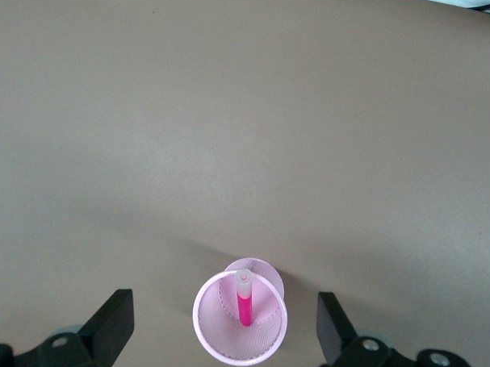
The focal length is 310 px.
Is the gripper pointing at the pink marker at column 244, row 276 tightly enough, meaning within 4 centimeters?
yes

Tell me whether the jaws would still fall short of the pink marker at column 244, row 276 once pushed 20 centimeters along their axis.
no

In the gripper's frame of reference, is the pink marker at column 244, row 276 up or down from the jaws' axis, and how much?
down: 2.4 centimeters

